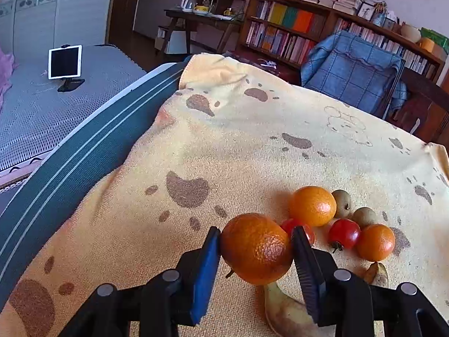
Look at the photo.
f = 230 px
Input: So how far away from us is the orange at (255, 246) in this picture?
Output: Estimated at 0.102 metres.
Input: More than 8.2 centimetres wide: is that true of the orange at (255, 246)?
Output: No.
